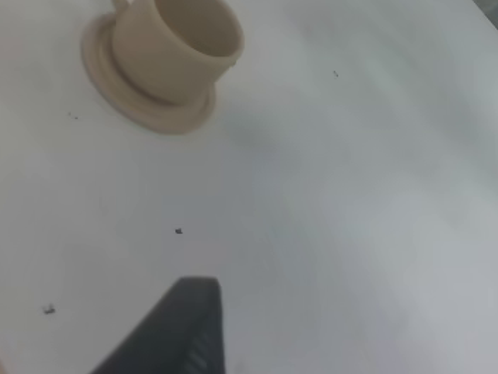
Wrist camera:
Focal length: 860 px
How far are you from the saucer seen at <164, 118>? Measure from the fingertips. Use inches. 11.2 inches
